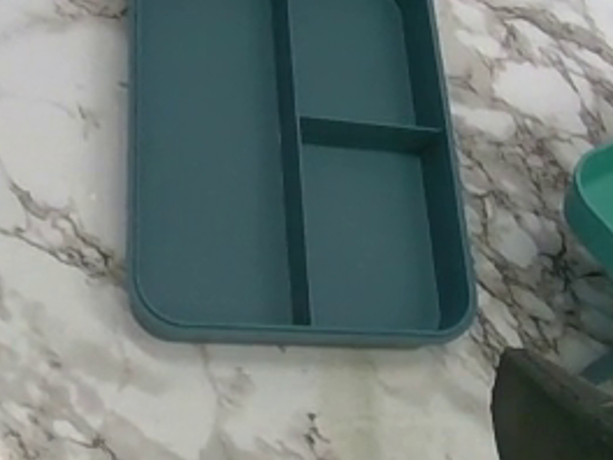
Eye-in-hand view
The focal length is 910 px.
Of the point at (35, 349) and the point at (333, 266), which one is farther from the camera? the point at (333, 266)
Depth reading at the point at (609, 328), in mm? 464 mm
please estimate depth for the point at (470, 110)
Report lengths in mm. 493 mm
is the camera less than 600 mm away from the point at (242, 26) yes
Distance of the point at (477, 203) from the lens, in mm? 469 mm
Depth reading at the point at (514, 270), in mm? 460 mm
